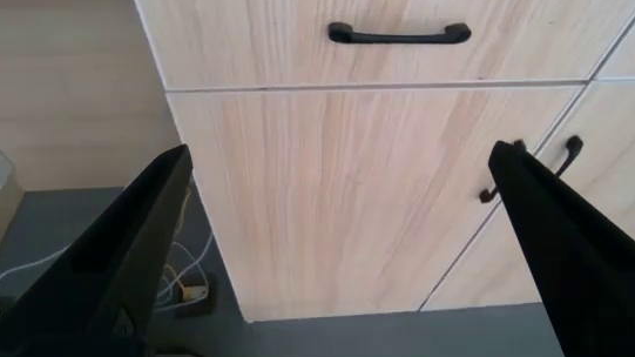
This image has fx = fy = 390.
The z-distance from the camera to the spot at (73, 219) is 124.2 centimetres.
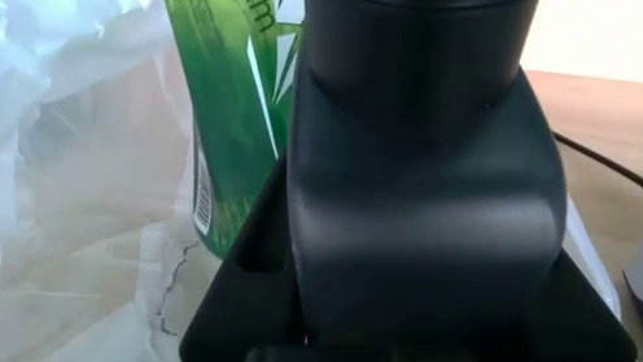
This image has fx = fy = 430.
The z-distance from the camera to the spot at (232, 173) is 13.4 centimetres.
